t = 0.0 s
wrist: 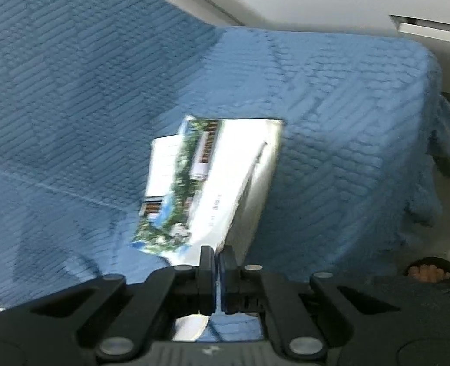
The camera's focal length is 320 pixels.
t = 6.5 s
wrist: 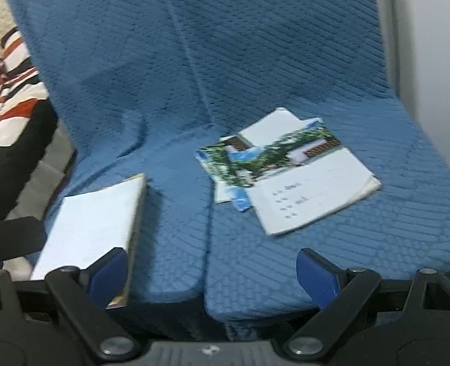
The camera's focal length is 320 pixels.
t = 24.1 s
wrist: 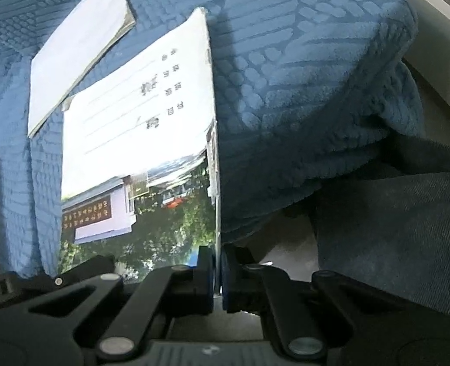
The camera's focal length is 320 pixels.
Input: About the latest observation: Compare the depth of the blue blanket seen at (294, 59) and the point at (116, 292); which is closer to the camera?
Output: point at (116, 292)
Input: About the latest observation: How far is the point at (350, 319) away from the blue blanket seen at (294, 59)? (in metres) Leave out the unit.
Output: 0.157
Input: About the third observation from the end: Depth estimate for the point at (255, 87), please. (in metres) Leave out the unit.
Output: 0.415
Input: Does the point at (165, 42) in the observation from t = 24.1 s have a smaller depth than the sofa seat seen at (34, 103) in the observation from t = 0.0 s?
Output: yes
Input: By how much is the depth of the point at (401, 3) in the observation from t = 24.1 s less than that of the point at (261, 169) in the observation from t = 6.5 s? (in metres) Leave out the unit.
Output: 0.359
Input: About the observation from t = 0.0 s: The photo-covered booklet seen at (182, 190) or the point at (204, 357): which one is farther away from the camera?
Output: photo-covered booklet seen at (182, 190)
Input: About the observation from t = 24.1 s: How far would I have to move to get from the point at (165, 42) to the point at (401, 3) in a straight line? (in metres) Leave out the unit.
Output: 0.177
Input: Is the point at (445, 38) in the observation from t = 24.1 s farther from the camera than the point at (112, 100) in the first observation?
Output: no
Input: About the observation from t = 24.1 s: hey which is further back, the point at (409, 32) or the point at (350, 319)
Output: point at (409, 32)
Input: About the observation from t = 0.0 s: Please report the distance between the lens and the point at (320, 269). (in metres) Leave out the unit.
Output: 0.284
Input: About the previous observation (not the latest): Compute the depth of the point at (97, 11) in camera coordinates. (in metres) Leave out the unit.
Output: 0.524
